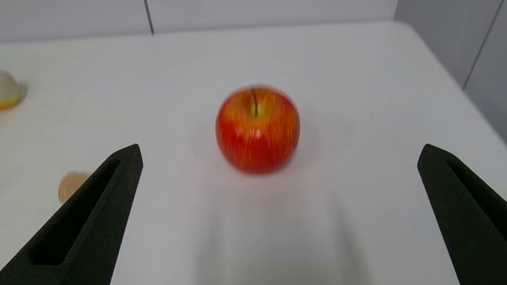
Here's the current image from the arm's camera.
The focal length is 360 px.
The apple width? A rough figure will do. Answer: 0.08 m.
What's the distance from my viewpoint to the apple? A rough figure will do. Answer: 0.31 m.
